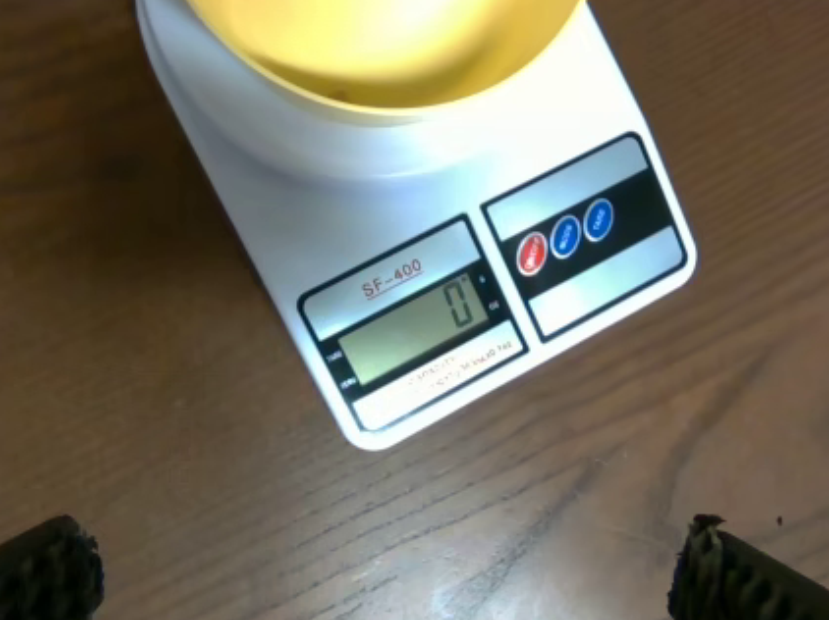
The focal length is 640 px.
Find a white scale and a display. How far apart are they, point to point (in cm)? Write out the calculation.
White scale: pixel (462, 234), depth ≈ 22.6 cm
Display: pixel (444, 312), depth ≈ 22.7 cm
Offset in the image plane ≈ 2.8 cm
Depth offset = 22.7 − 22.6 = 0.1 cm
Distance = √(offset in the image plane² + depth offset²) = √(2.8² + 0.1²) = 2.8 cm
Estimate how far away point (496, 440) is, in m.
0.247
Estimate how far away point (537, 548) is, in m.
0.249
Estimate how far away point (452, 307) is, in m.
0.227
